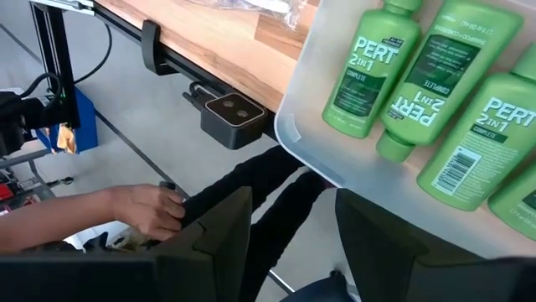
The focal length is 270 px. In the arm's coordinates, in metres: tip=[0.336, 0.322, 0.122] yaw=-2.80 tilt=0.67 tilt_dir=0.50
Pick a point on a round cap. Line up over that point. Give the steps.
Round cap: pixel (394, 149)
Going straight down, the gripper lands at: (380, 125)
Error right in the picture ≈ 0.012 m
Error up in the picture ≈ -0.015 m
Picture right, in the arm's axes = (cos(yaw), sin(yaw)) = (cos(-2.80), sin(-2.80)) = (-0.942, -0.335)
Picture up, in the arm's axes = (-sin(yaw), cos(yaw)) = (0.335, -0.942)
Move = error right × picture right + error up × picture up = 0.012 × (-0.942, -0.335) + (-0.015) × (0.335, -0.942) = (-0.016, 0.010) m
New position = tip + move = (0.336, 0.322) + (-0.016, 0.010) = (0.320, 0.332) m
Length of the move = √((-0.016)² + 0.010²) = 0.019 m
Lined up already (within 0.02 m)? 0.019 < 0.02, so yes
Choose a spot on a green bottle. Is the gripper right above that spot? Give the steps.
Green bottle: pixel (490, 141)
Going straight down, the gripper lands at: (380, 125)
Error right in the picture ≈ 0.060 m
Error up in the picture ≈ 0.004 m
Picture right, in the arm's axes = (cos(yaw), sin(yaw)) = (cos(-2.80), sin(-2.80)) = (-0.942, -0.335)
Picture up, in the arm's axes = (-sin(yaw), cos(yaw)) = (0.335, -0.942)
Move = error right × picture right + error up × picture up = 0.060 × (-0.942, -0.335) + 0.004 × (0.335, -0.942) = (-0.055, -0.024) m
New position = tip + move = (0.336, 0.322) + (-0.055, -0.024) = (0.281, 0.298) m
Length of the move = √((-0.055)² + (-0.024)²) = 0.060 m
Lined up (within 0.02 m)? 0.060 ≥ 0.02, so no
